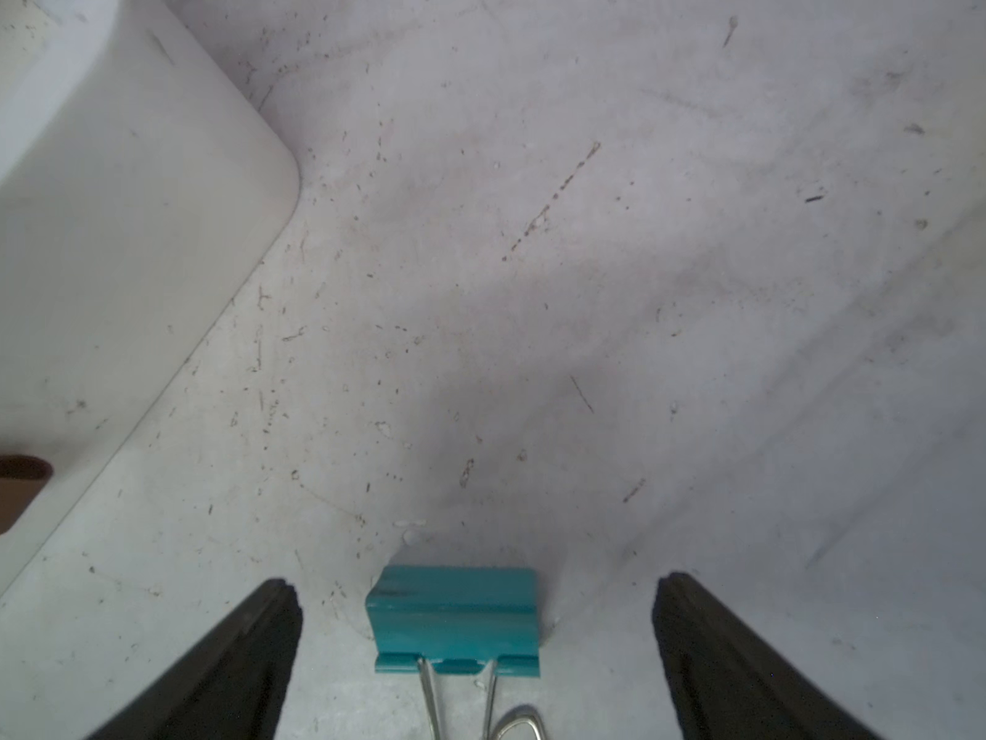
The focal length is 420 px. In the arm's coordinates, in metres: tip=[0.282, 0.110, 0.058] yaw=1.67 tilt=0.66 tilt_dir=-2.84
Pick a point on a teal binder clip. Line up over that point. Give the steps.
Teal binder clip: at (453, 608)
Going straight down, the gripper lands at: (495, 550)
Gap right in the image ≈ -0.010 m
Gap up in the image ≈ -0.013 m
Image right, in the arm's axes = (cos(yaw), sin(yaw)) = (cos(1.67), sin(1.67)) = (-0.099, 0.995)
Image up, in the arm's axes = (-sin(yaw), cos(yaw)) = (-0.995, -0.099)
Move = gap right · image right + gap up · image up = -0.010 · (-0.099, 0.995) + (-0.013) · (-0.995, -0.099) = (0.014, -0.009) m
New position = tip + move = (0.282, 0.110) + (0.014, -0.009) = (0.296, 0.101) m
Distance to move = √(0.014² + (-0.009)²) = 0.017 m
Already lined up (within 0.02 m)? 0.017 < 0.02, so yes
